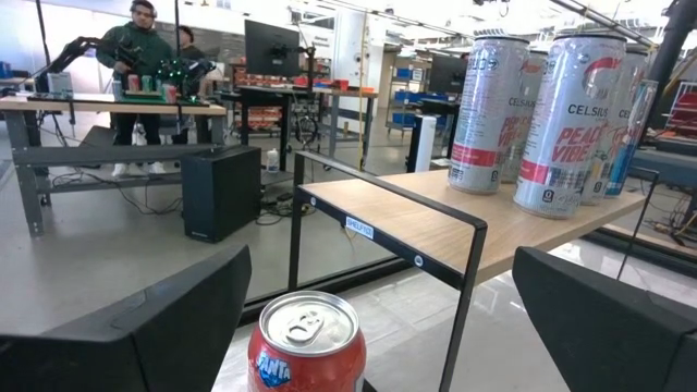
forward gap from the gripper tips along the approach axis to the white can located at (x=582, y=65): 21.7cm
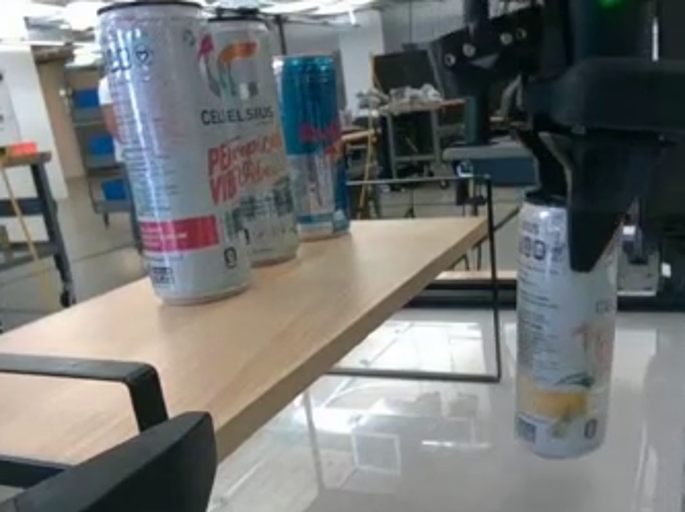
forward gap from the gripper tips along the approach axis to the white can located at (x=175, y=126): 26.0cm
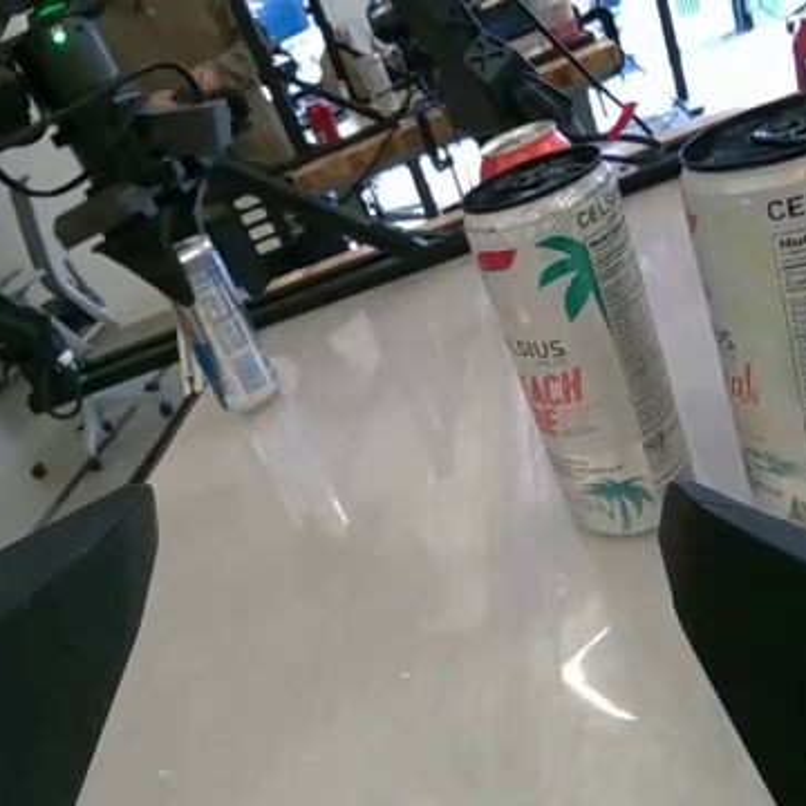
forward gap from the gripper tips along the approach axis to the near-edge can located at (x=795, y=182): 11.0cm
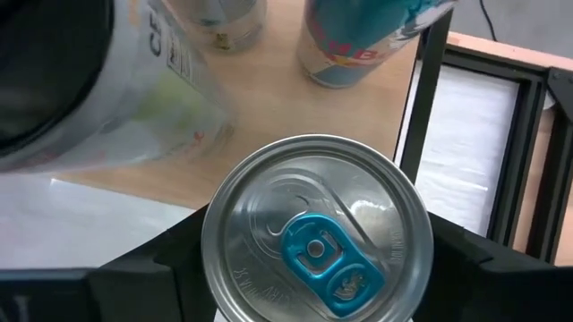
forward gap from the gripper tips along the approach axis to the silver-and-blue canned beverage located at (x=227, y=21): 7.0cm
